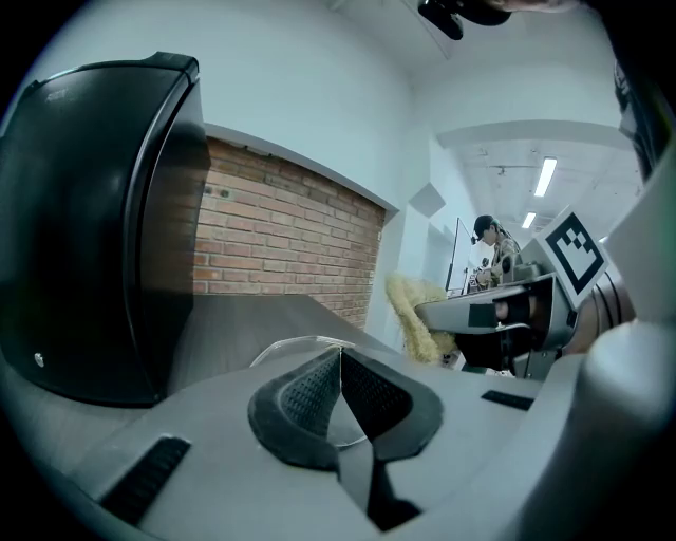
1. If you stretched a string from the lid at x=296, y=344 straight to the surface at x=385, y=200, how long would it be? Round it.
Approximately 100 cm
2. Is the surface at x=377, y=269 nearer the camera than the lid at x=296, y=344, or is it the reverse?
The lid at x=296, y=344
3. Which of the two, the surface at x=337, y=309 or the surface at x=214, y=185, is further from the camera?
The surface at x=337, y=309
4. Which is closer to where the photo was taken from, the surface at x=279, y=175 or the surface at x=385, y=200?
The surface at x=279, y=175
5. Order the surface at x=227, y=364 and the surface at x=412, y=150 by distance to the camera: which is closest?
The surface at x=227, y=364
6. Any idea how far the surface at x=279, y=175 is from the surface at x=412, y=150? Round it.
Approximately 104 cm
